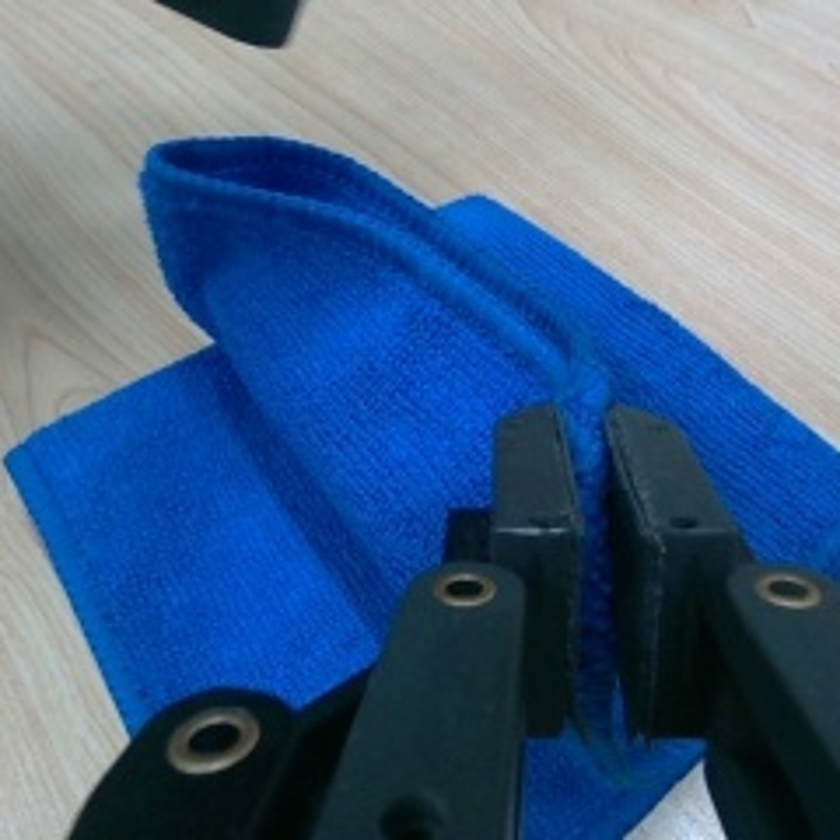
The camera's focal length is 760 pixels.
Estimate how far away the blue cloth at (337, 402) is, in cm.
17.1
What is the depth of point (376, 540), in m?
0.10
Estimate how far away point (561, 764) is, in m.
0.12
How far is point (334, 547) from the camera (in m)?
0.15
